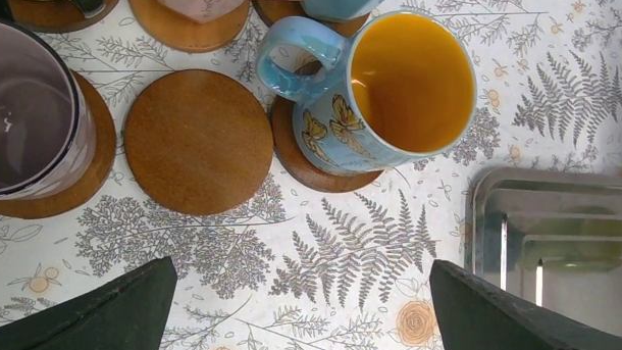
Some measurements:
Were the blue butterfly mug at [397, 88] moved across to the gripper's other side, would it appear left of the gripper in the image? yes
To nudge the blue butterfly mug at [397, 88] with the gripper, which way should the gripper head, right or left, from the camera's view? right
